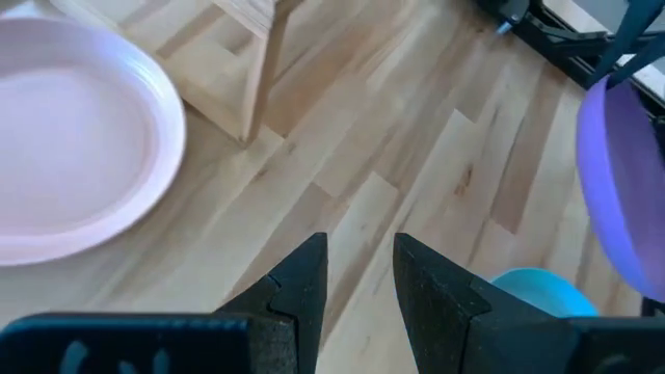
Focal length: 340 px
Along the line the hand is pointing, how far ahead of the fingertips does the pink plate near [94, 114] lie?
Around 18.6 cm to go.
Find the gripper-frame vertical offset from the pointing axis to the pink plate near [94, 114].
Approximately 2.0 cm up.
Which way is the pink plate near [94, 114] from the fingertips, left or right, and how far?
My estimate is 21.2 cm to the left.
